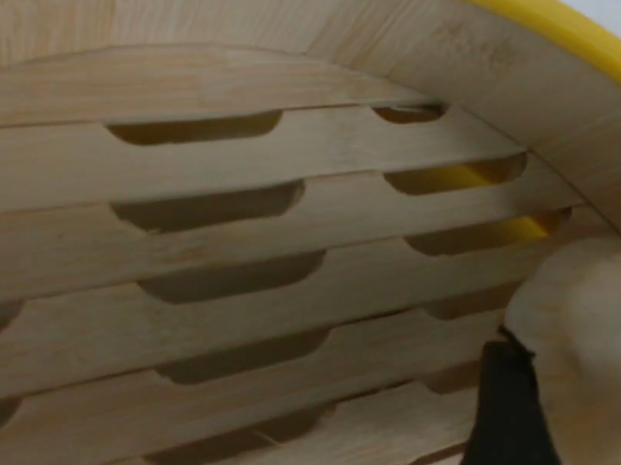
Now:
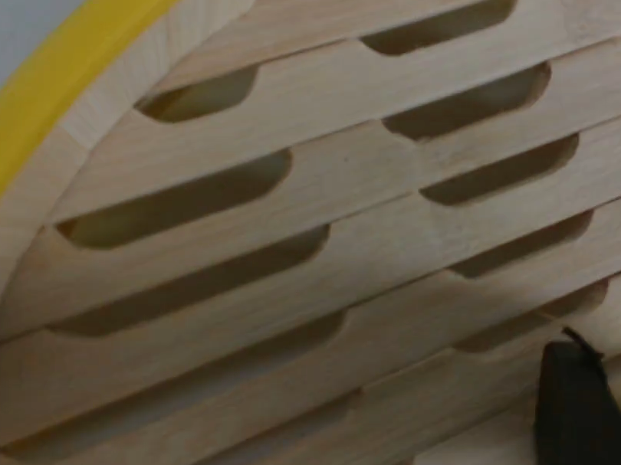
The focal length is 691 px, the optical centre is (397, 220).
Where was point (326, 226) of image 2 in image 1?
[18, 303]
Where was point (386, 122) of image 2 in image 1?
[115, 207]
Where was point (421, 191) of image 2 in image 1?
[139, 282]
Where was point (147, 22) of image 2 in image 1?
out of view
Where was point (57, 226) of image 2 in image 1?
out of view
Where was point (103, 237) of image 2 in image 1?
out of view
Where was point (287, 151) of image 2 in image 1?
out of view
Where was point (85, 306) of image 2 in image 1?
out of view
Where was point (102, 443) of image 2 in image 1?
out of view
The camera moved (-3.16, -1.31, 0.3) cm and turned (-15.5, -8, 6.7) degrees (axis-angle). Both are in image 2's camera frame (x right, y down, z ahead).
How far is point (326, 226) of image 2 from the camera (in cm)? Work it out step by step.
Match in image 1: (18, 303)
Lens distortion: small
Without the rotation = (18, 303) rotated by (15.5, 8, -6.7) degrees = (137, 151)
Shift in x = 137 - 326 = -189 px
Pixels from centre = 137 - 397 = -260 px
Depth = (focal length * move right - pixels from centre * move ahead) / shift = (691 * (-3.16) - (-260) * 0.3) / (-189) = (-2183.56 - (-78)) / (-189) = -2105.56 / (-189) = 11.1 cm
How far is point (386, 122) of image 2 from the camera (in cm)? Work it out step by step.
Match in image 1: (115, 207)
Lens distortion: small
Without the rotation = (115, 207) rotated by (15.5, 8, -6.7) degrees = (204, 47)
Shift in x = 204 - 386 = -182 px
Pixels from centre = 204 - 397 = -193 px
Depth = (focal length * move right - pixels from centre * move ahead) / shift = (691 * (-3.16) - (-193) * 0.3) / (-182) = (-2183.56 - (-57.9)) / (-182) = -2125.66 / (-182) = 11.7 cm
